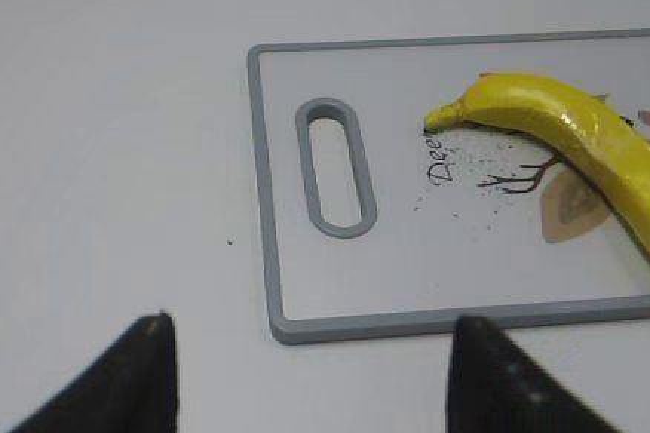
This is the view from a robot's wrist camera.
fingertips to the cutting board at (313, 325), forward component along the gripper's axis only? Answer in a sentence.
In the pointing direction, the distance still to close between the jaws and the cutting board at (313, 325) is 22.7 cm.
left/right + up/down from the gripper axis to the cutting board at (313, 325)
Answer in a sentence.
To line the gripper up with the cutting board at (313, 325) in its own frame, it should move 0.3 cm to the right and 13.3 cm down.
